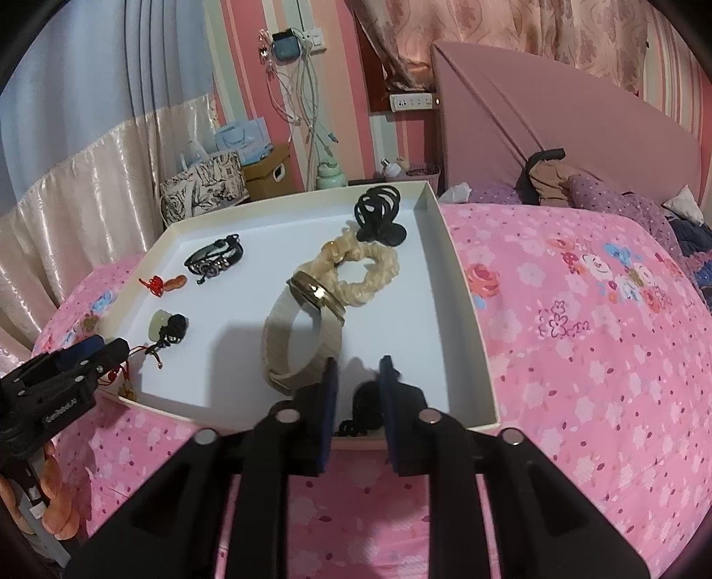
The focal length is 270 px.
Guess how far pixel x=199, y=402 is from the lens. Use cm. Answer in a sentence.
Pixel x=199, y=402 has a depth from the camera of 16.2 centimetres.

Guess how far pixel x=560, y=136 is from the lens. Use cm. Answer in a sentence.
Pixel x=560, y=136 has a depth from the camera of 66.6 centimetres.

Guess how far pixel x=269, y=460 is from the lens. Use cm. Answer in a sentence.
Pixel x=269, y=460 has a depth from the camera of 5.6 centimetres.

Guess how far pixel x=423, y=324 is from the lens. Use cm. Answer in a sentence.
Pixel x=423, y=324 has a depth from the camera of 18.5 centimetres.

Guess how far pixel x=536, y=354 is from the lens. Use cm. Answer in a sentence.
Pixel x=536, y=354 has a depth from the camera of 14.7 centimetres.

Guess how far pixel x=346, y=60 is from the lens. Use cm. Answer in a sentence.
Pixel x=346, y=60 has a depth from the camera of 67.4 centimetres.

